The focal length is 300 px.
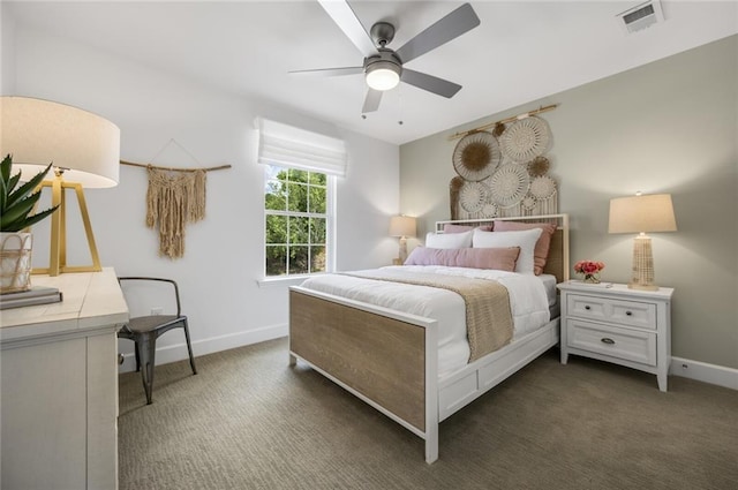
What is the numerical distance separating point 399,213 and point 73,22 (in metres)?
3.78

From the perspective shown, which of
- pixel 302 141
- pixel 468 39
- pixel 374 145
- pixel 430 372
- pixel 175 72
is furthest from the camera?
pixel 374 145

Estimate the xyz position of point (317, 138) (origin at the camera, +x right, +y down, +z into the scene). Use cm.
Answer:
(-61, -126, 358)

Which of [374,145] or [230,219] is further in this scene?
[374,145]

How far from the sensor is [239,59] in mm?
2479

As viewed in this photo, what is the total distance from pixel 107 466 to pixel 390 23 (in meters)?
2.53

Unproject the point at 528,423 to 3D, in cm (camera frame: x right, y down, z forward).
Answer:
(94, 105, 178)

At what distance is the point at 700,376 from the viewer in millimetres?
2318

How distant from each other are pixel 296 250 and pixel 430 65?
2374 mm

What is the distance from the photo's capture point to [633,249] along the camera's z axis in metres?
2.47

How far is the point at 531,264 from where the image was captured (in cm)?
273

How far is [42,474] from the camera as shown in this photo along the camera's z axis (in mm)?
619

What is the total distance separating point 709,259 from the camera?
2.30 m

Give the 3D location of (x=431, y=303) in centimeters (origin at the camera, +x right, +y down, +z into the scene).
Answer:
(33, 31, 160)

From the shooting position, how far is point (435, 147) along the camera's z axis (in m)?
4.19

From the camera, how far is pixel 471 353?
170 cm

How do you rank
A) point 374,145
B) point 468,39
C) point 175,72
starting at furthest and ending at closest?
point 374,145
point 175,72
point 468,39

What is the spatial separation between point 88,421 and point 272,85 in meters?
2.94

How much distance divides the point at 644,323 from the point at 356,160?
3361mm

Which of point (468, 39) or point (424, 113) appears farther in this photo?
point (424, 113)

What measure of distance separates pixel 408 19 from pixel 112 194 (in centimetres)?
262

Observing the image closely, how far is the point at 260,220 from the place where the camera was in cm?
323

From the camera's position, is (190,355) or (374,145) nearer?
(190,355)
